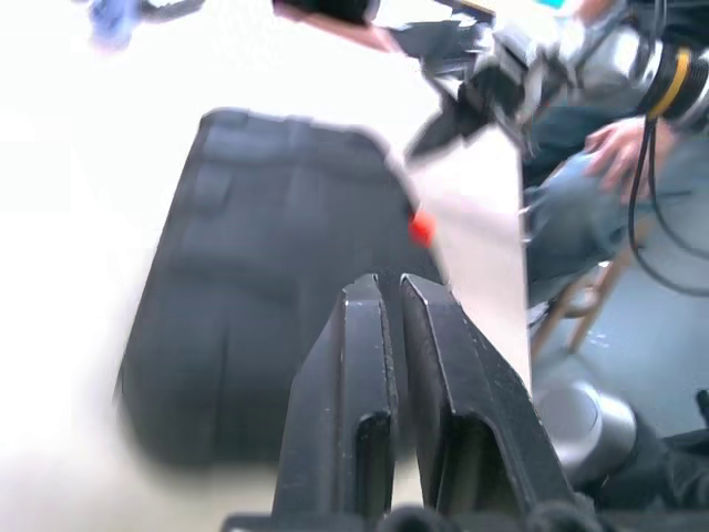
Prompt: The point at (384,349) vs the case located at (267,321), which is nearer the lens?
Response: the point at (384,349)

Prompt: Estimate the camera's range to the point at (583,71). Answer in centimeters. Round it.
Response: around 34 cm

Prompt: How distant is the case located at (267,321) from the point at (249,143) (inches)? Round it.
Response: around 6 in

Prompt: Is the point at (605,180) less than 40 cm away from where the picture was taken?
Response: no

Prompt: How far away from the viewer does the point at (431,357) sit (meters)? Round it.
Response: around 0.07 m

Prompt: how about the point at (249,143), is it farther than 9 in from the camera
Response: yes

